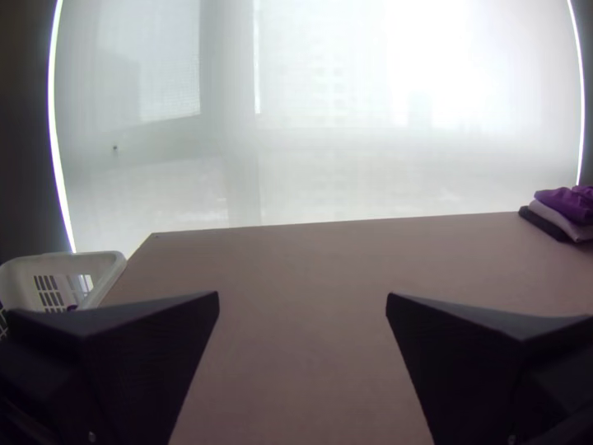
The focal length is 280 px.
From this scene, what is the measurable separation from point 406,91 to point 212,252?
0.582 metres

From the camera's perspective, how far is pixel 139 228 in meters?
0.669

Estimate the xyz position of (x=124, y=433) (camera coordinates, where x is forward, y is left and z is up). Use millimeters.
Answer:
(45, 42, -51)

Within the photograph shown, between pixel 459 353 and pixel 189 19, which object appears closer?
pixel 459 353

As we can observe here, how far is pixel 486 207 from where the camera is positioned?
737 millimetres

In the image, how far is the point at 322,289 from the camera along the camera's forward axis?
31.7 centimetres

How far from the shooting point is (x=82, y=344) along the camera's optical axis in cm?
4.0

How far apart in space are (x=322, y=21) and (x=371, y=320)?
63.8cm

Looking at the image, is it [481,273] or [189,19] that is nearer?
[481,273]

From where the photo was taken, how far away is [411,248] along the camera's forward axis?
0.404 m

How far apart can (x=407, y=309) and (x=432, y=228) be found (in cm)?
43.5

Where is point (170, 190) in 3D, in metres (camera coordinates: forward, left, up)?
(0.645, 0.307, 0.078)

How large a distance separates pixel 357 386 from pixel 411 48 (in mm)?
729

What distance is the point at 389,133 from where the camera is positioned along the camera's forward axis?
64.8cm

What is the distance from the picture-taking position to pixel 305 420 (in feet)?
0.533

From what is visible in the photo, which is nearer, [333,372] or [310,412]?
[310,412]

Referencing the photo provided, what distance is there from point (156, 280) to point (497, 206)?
0.927m

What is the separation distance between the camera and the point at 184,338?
78mm

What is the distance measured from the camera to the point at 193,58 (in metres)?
0.547

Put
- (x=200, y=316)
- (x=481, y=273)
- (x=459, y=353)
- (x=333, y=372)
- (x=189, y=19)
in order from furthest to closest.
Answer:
(x=189, y=19), (x=481, y=273), (x=333, y=372), (x=200, y=316), (x=459, y=353)

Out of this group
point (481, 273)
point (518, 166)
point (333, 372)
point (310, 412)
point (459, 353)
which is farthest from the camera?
point (518, 166)

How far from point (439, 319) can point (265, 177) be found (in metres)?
0.613

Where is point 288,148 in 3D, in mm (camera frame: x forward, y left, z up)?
(642, 18, 170)
